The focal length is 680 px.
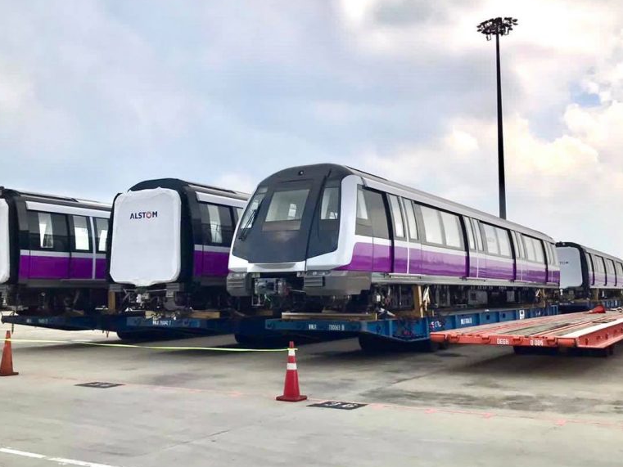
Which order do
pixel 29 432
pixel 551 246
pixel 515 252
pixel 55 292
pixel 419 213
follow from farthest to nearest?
pixel 551 246 → pixel 515 252 → pixel 55 292 → pixel 419 213 → pixel 29 432

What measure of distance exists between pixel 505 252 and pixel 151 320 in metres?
10.8

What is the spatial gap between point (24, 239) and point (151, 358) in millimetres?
4564

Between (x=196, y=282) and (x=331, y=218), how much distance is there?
4091mm

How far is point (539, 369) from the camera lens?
1270 cm

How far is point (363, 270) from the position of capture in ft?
41.2

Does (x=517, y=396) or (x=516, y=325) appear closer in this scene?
(x=517, y=396)

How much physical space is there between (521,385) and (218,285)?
7.58 m

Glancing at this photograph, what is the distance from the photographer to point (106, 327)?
16.8 metres

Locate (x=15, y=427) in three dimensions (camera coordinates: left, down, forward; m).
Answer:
(3.35, 2.20, 7.70)

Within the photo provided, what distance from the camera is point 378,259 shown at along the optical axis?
13115 millimetres

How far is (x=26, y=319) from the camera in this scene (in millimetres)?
17424

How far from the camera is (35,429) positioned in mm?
7562

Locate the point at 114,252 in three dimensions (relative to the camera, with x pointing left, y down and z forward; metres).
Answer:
(4.55, 0.44, 15.67)

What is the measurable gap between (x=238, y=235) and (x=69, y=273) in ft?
21.0

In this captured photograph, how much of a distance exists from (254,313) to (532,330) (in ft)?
20.1

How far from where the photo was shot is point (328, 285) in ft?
40.0

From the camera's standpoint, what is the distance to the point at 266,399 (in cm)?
951

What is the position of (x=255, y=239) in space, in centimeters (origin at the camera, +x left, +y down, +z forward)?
(112, 11, 1351)

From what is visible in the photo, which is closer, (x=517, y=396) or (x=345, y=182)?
(x=517, y=396)

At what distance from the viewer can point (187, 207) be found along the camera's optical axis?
15.1 m

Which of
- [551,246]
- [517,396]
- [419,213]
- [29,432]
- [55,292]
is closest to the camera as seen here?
[29,432]

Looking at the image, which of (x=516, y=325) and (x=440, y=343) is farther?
(x=440, y=343)
